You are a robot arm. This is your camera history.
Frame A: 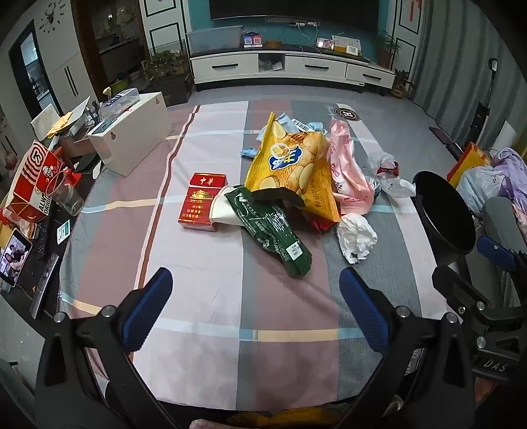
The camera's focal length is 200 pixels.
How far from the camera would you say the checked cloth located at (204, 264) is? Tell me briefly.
The checked cloth located at (204, 264) sits about 10.6 inches away.
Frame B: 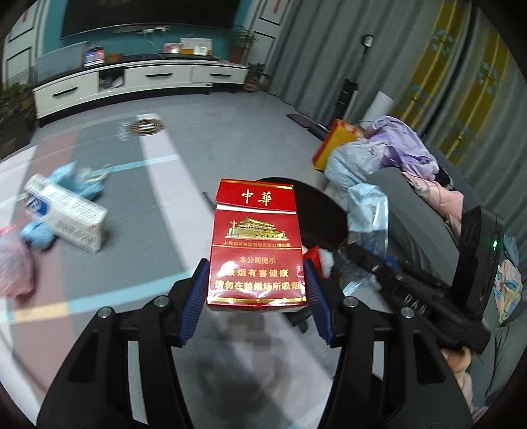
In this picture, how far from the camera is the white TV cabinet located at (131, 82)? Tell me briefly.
Close to 46.0 inches.
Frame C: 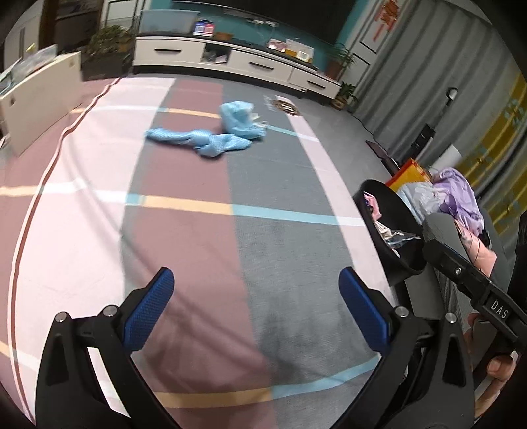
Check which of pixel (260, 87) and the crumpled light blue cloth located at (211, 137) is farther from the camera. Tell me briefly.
I think pixel (260, 87).
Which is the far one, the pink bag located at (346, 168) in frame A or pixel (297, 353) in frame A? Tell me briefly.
The pink bag located at (346, 168) in frame A, it's more distant.
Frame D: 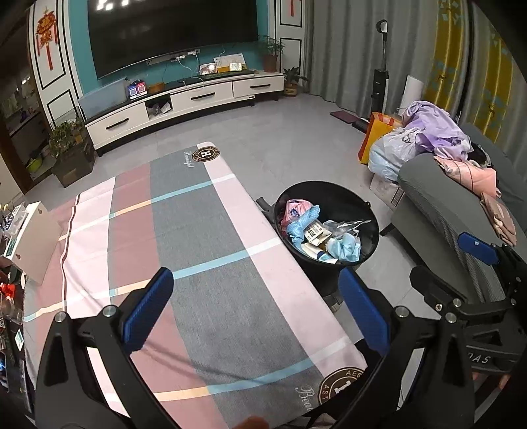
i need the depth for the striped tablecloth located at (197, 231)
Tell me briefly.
About 14.9 inches.
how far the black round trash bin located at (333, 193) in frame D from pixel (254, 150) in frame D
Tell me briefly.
About 37.9 inches, straight-line.
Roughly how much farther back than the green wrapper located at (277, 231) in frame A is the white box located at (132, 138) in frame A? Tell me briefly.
by 5.3 inches
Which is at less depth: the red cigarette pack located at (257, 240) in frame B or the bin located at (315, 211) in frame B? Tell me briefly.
The red cigarette pack, by the look of it.
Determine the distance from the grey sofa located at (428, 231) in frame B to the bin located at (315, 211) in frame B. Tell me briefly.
Roughly 18.5 inches.
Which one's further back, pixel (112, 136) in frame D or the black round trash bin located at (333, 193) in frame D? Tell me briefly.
I'd go with pixel (112, 136) in frame D.
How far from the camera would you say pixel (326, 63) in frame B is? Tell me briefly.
Its depth is about 63.2 inches.
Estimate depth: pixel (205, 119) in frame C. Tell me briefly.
Estimated at 12.6 inches.
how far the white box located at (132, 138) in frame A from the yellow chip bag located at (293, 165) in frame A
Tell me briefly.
Estimated: 14.1 inches.
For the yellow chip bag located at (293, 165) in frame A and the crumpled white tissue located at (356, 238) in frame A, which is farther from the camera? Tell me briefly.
The crumpled white tissue is more distant.
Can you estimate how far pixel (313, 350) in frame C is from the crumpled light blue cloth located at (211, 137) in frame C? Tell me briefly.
My estimate is 10.7 inches.
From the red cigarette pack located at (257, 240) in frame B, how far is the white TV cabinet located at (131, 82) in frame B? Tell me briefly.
Roughly 71.3 inches in a straight line.
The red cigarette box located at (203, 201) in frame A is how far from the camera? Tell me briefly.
The depth is 11.7 inches.
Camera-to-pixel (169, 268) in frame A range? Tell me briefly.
I'd say 10.4 inches.
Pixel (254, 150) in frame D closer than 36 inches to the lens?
No.
